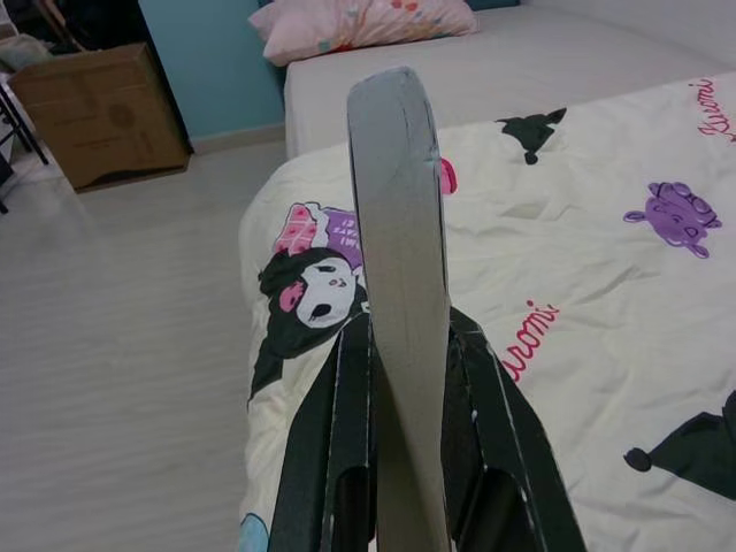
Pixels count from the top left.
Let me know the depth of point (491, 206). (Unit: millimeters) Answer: 555 millimeters
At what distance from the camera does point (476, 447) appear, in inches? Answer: 2.7 inches
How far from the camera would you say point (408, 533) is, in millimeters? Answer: 87 millimeters
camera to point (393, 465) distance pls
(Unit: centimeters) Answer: 8.4 centimeters
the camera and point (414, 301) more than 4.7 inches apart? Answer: No
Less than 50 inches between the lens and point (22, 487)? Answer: Yes
